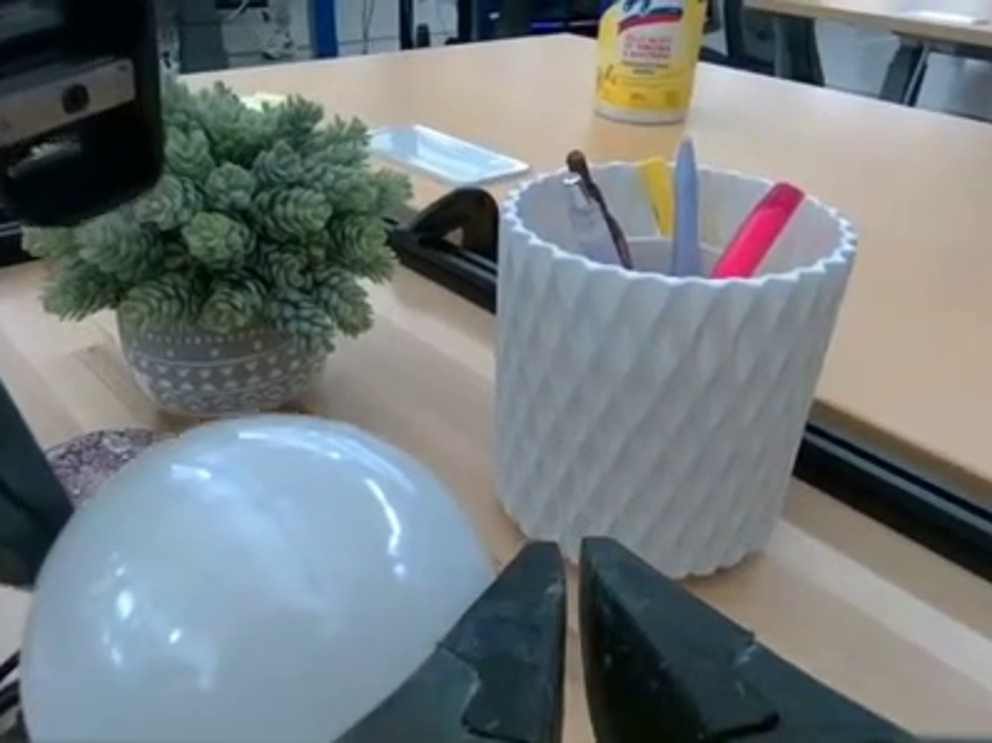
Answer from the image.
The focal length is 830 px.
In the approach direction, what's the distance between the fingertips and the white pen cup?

About 13.4 cm

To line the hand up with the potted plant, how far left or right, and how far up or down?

11.1 cm to the left, 1.1 cm up

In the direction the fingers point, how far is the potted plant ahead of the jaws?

About 21.0 cm

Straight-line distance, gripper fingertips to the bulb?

About 4.8 cm

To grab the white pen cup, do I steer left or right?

Right

